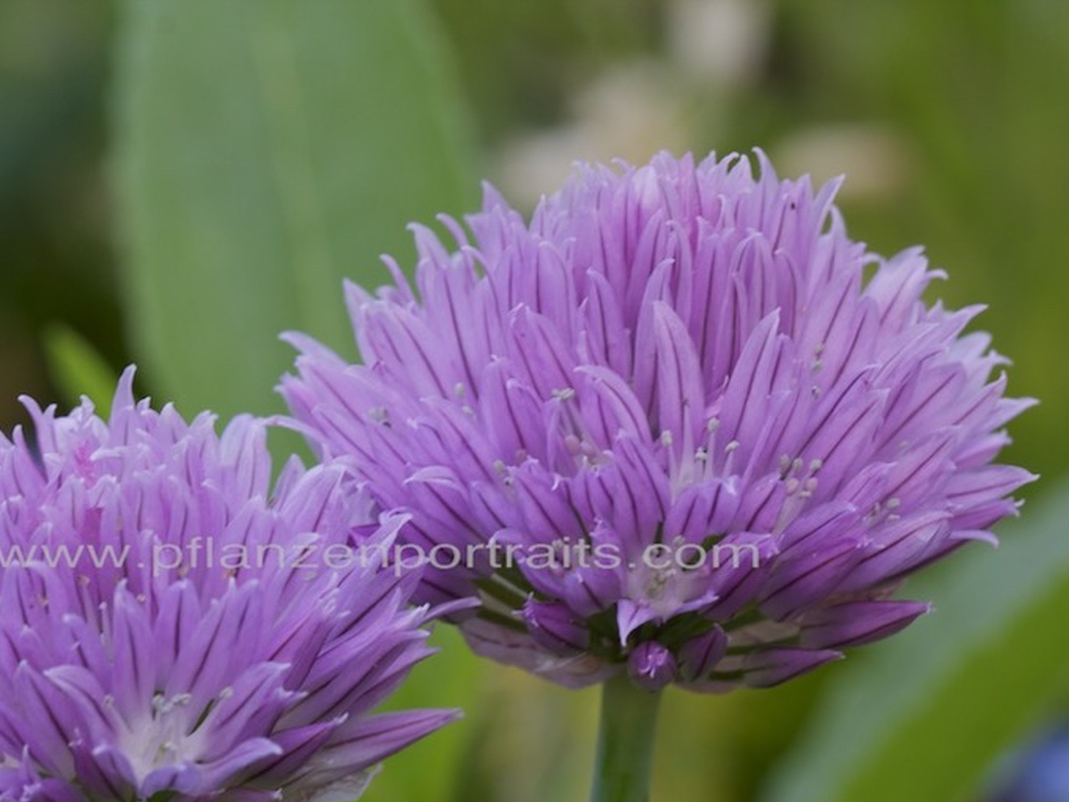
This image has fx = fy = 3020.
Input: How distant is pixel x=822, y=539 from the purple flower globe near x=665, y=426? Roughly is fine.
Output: 9 mm
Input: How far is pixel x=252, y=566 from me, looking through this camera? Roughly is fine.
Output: 136 mm
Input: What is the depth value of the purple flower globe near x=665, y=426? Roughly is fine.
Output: 139 mm
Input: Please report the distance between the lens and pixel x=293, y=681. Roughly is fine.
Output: 136 mm
